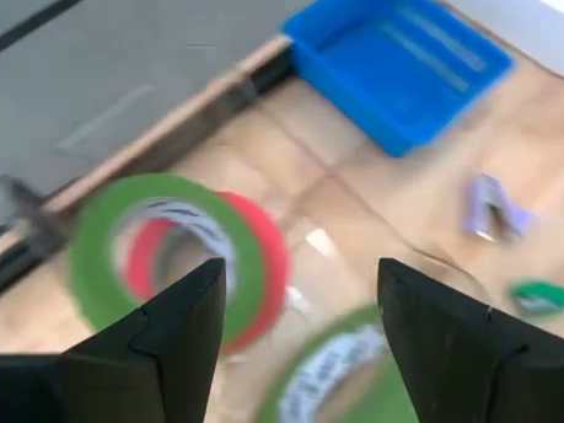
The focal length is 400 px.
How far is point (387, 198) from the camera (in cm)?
33.0
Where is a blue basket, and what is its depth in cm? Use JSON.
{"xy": [401, 64], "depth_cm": 37.3}
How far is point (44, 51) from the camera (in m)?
1.510
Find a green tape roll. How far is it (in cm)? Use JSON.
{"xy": [138, 193], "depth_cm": 25.1}
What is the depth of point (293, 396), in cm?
25.2
